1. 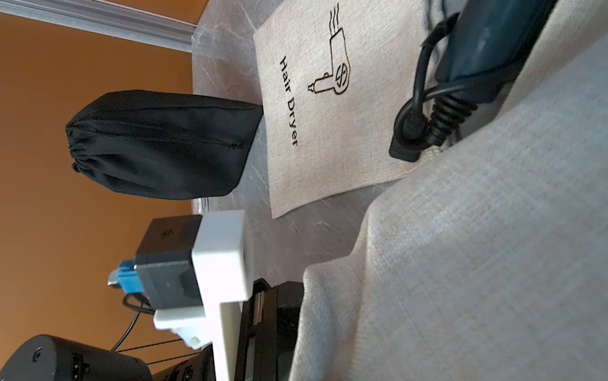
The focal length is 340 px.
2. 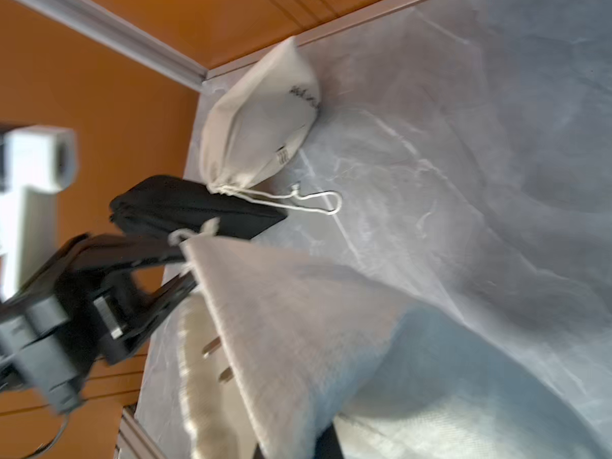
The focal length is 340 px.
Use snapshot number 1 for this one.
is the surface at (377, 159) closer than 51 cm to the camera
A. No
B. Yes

B. Yes

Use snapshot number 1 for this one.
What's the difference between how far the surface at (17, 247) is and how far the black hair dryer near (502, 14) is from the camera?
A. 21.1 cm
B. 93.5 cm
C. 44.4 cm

C. 44.4 cm

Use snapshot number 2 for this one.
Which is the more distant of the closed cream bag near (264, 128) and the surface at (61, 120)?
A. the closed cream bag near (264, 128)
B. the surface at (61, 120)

B. the surface at (61, 120)

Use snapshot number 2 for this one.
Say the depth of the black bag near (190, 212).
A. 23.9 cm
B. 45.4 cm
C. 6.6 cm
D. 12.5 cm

B. 45.4 cm

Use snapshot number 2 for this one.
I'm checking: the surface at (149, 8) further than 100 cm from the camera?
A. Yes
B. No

B. No

